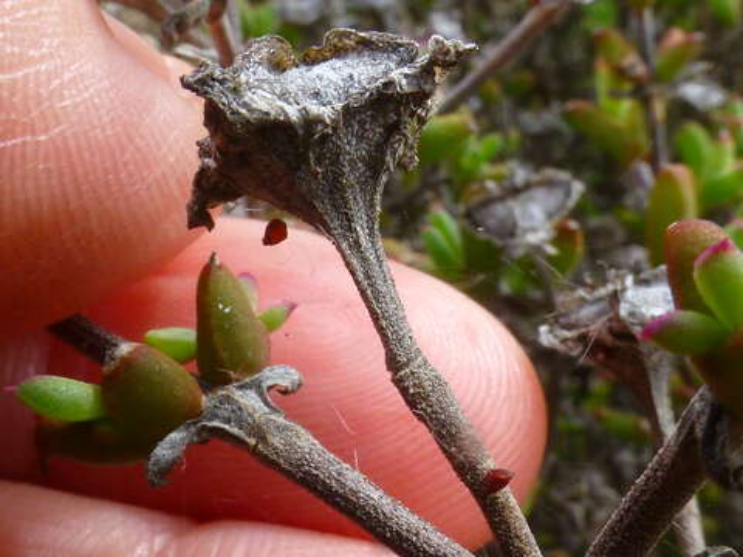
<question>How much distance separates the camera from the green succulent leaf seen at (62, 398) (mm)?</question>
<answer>around 79 mm</answer>
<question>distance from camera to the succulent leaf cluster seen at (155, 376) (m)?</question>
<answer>around 0.078 m</answer>
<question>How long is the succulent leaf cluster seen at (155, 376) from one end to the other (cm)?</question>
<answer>around 1.6 cm</answer>
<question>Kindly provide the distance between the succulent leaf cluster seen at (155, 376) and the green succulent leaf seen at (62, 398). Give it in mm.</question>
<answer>around 6 mm</answer>
